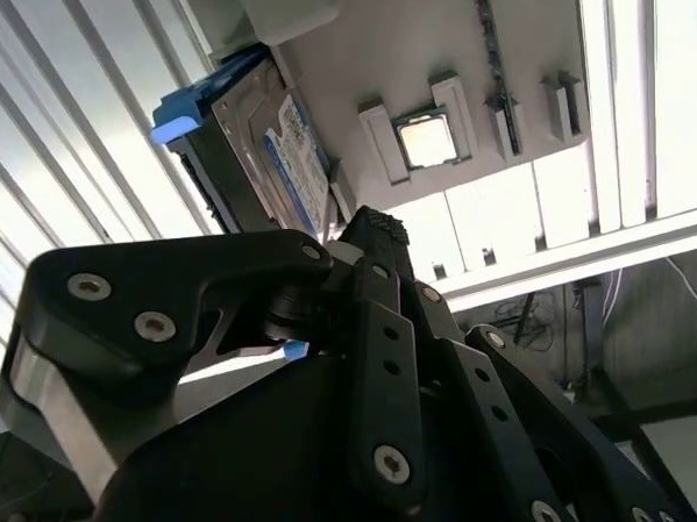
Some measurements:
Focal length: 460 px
As the crow flies, the disk @ (272,144) to the spot at pixel (466,15) is 0.150 meters.
The scene depth at the disk @ (272,144) is 0.204 meters.
Comparing the spot at pixel (15,285) with the spot at pixel (147,135), the object at greater depth is the spot at pixel (15,285).
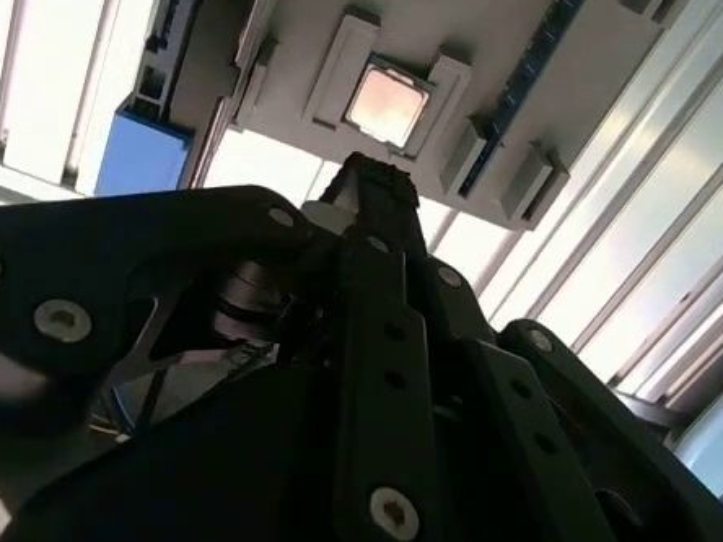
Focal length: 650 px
As the crow flies, the blue rail @ (145,148) to the spot at pixel (166,236) is 0.081 meters.
The scene depth at the blue rail @ (145,148) is 0.164 meters.
Comparing the spot at pixel (362,422) with the spot at pixel (306,62), the object at greater depth is the spot at pixel (306,62).
